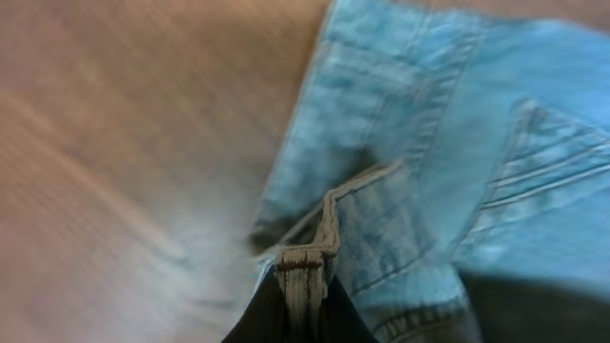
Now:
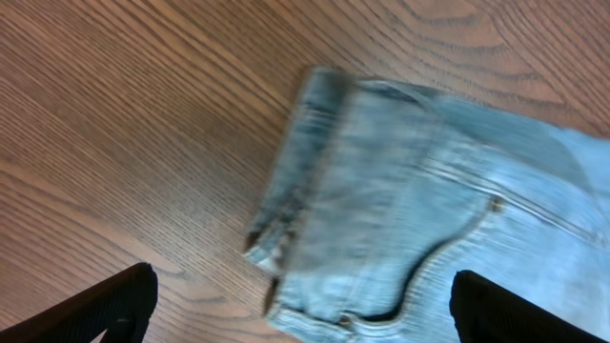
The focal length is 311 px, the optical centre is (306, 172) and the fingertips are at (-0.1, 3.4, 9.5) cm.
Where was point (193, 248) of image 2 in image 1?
[204, 228]
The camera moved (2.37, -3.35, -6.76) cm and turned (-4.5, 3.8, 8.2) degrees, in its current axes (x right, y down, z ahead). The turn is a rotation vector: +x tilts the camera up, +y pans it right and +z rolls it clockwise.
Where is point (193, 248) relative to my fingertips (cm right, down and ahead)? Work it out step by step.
Match in image 1: (204, 228)
Lens distortion: small
Without the rotation = (204, 228) rotated by (4.5, -3.8, -8.2) degrees = (190, 220)
Shift in y = 220 - 248 = -28 px
Pixels from centre = 220 - 172 = 48 px
Depth = (focal length * move down - pixels from centre * move ahead) / shift = (311 * (-3.35) - 48 * (-6.76)) / (-28) = (-1041.85 - (-324.48)) / (-28) = -717.37 / (-28) = 25.6 cm
Right of the camera = (x - centre x) * depth / focal length = (193 - 306) * 25.6 / 311 = -9.3 cm
Down from the camera = (y - centre y) * depth / focal length = (248 - 172) * 25.6 / 311 = 6.3 cm
From the fingertips = (right, down, depth) - fingertips = (-9.3, 6.3, 25.6) - (-0.1, 3.4, 9.5) = (-9.2, 2.9, 16.1) cm
If I closed now, would that point be between the fingertips? no
